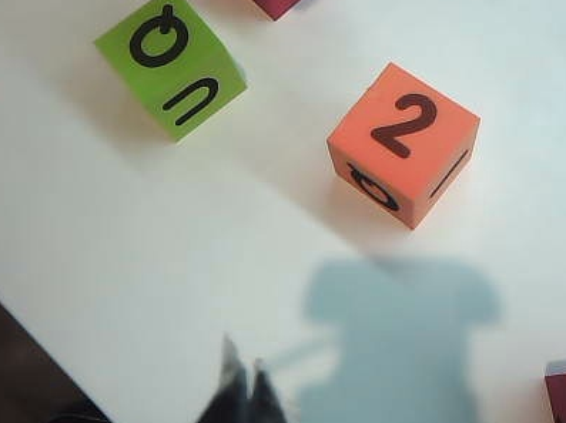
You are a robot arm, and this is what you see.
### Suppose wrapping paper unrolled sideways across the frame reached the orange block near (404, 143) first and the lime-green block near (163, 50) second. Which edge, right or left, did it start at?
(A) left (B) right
B

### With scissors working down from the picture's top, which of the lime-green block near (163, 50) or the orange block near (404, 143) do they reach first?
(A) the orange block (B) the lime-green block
B

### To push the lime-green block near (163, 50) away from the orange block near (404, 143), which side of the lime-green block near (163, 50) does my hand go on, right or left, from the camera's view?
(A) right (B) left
A

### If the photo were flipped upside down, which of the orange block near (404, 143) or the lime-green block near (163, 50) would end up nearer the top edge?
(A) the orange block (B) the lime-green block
A

